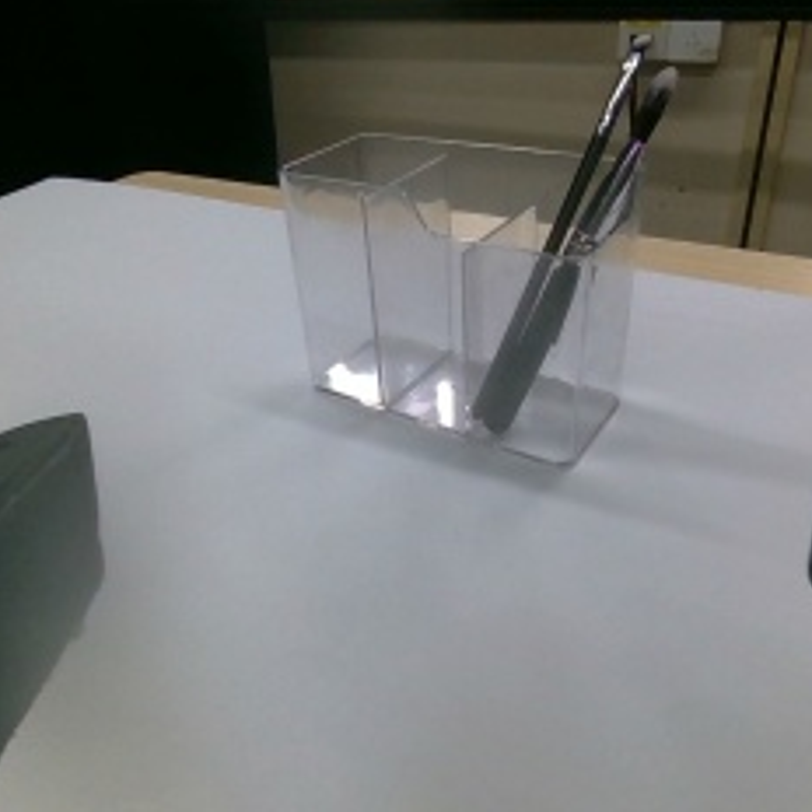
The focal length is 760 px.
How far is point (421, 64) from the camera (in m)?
1.58
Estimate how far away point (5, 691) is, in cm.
7.1
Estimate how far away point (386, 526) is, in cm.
26.7
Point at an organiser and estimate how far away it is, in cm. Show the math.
Pixel: (390, 306)
Endpoints: (299, 284), (627, 313)
Span in the image = sqrt((627 - 299)^2 + (313 - 284)^2) = 329 px
Actual span: about 13.0 cm
Depth = focal length * actual span / span in the image = 760 * 13.0 / 329 = 30.0 cm
